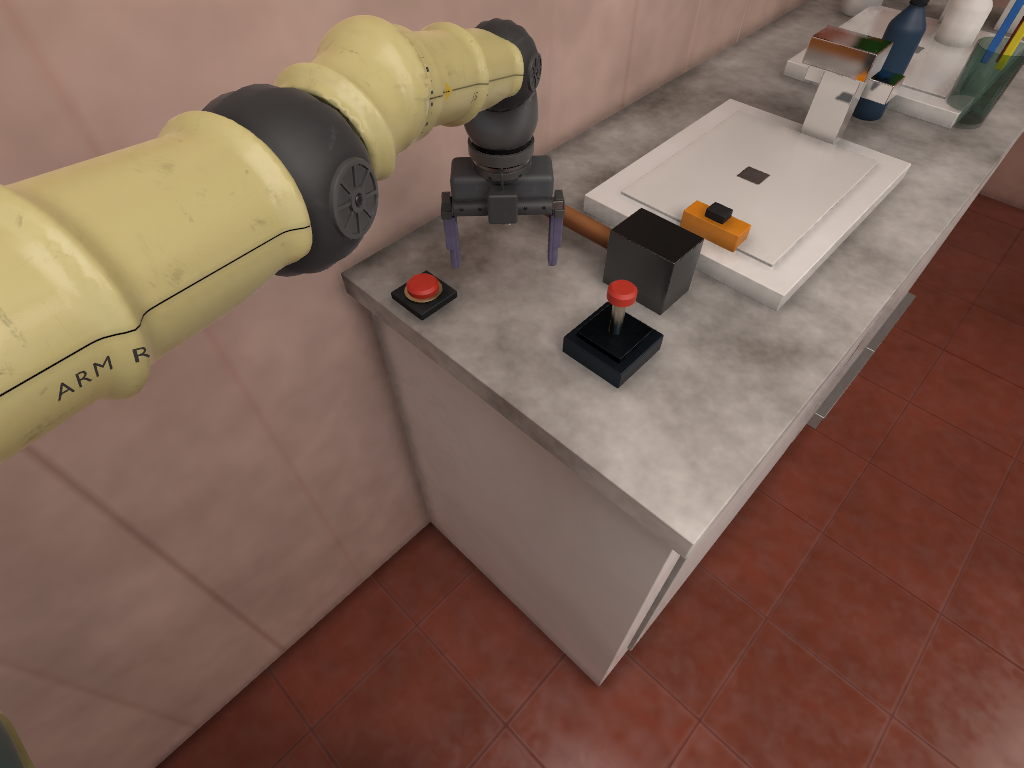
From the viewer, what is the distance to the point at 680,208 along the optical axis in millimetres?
862

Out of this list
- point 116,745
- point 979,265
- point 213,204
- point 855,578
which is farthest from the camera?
point 979,265

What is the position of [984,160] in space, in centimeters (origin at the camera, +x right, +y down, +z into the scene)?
(83.3, -39.4, 100.1)

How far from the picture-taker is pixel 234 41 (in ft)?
1.856

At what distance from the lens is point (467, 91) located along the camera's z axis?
1.389 ft

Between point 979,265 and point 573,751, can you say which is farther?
point 979,265

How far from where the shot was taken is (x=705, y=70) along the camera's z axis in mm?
1234

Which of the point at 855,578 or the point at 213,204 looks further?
the point at 855,578

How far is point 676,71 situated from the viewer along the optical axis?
1202 millimetres

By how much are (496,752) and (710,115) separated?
53.26 inches

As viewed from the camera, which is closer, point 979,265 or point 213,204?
point 213,204

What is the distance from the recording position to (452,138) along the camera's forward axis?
0.846m

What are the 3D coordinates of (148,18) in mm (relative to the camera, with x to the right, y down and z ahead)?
(-324, -326, 506)

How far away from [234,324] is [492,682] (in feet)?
3.247

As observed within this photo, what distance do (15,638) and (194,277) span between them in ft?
2.796

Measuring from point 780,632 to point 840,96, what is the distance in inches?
45.30

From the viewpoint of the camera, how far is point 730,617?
54.24 inches

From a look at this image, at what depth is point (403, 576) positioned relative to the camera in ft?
4.750

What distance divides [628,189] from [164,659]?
1.147 metres

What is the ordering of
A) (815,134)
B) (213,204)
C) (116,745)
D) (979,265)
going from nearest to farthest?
(213,204)
(815,134)
(116,745)
(979,265)

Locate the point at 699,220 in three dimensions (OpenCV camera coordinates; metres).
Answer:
(0.268, -0.234, 0.812)

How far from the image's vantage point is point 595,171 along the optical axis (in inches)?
39.01

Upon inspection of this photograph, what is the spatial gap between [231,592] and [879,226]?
1279mm
